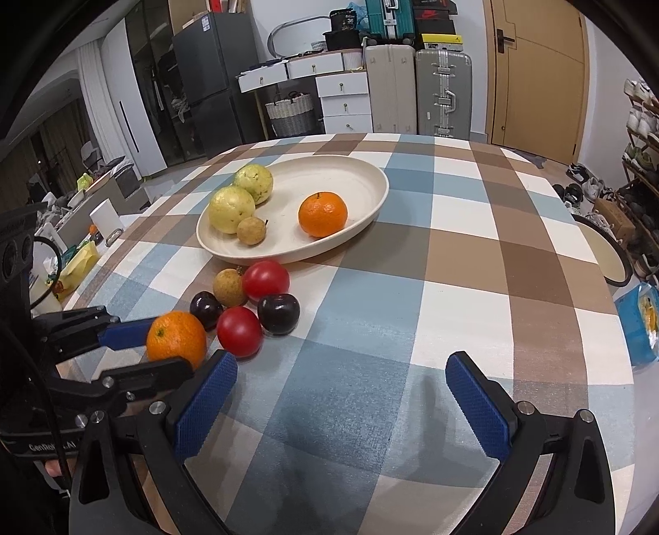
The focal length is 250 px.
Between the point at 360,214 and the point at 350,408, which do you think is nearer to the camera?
the point at 350,408

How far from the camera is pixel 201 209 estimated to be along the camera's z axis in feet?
1.051

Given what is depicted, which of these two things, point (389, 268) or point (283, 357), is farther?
point (389, 268)

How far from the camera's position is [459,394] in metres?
0.095

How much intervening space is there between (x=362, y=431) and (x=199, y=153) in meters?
2.859

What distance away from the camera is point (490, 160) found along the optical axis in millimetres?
320

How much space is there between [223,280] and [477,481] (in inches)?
8.19

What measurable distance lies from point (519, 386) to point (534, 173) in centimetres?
36.2

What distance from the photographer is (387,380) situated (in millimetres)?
137

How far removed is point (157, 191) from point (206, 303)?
2.735 m

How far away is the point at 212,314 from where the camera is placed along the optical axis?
165 millimetres

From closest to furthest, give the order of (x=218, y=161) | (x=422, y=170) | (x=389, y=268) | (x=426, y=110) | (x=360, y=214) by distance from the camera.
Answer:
1. (x=389, y=268)
2. (x=360, y=214)
3. (x=422, y=170)
4. (x=218, y=161)
5. (x=426, y=110)

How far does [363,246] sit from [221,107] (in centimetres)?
220.5

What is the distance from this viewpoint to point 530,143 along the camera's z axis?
4.881 ft

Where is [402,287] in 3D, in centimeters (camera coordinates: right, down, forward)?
(4.4, 0.2, 18.0)

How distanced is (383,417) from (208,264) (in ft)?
0.695

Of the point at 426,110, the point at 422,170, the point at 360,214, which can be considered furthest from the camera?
the point at 426,110

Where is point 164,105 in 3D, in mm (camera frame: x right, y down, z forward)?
(-1882, -1899, 1643)

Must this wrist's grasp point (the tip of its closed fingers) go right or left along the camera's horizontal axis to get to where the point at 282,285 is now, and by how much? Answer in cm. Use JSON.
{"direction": "left", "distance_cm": 4.2}

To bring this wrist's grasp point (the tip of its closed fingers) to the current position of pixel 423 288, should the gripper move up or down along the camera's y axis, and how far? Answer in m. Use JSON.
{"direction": "up", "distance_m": 0.033}

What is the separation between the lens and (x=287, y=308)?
0.505ft

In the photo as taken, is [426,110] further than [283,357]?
Yes

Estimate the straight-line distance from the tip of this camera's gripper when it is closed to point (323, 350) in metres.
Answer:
0.030

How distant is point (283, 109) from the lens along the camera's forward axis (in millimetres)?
1513

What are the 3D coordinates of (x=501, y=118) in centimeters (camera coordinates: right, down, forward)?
(132.5, -138.3, 144.9)

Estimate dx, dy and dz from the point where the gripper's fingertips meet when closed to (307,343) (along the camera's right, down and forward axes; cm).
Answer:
(-2.3, 0.2, 3.0)

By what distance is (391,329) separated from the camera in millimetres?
158
